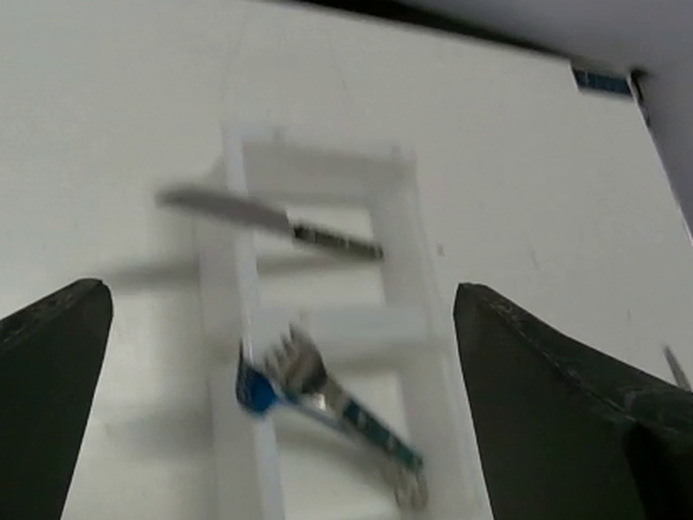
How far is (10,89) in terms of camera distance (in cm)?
38.3

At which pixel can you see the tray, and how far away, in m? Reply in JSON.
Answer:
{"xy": [413, 255], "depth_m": 0.472}

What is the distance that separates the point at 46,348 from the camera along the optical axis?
0.374 ft

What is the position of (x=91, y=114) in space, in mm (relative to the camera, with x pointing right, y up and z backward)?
(-164, 93, -408)

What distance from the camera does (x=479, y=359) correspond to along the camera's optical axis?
13.5 cm

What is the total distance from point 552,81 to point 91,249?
0.54 metres

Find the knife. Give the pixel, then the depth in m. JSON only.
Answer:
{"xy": [270, 218], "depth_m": 0.367}

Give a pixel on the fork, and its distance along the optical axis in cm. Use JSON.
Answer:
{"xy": [317, 395], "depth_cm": 35.4}

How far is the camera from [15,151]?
1.226 feet

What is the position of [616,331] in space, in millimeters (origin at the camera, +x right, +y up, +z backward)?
(252, -66, -636)

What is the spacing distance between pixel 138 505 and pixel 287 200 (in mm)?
220

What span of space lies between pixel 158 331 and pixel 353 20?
1.092 feet

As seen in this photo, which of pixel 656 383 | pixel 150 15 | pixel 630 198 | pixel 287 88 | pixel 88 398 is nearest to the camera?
pixel 656 383

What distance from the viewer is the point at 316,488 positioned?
41.5cm

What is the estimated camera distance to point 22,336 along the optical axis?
0.345 ft

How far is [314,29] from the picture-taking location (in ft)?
1.78

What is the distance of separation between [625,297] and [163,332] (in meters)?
0.47

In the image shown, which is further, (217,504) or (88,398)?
(217,504)

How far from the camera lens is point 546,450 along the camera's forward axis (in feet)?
0.32

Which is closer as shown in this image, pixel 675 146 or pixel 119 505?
pixel 119 505
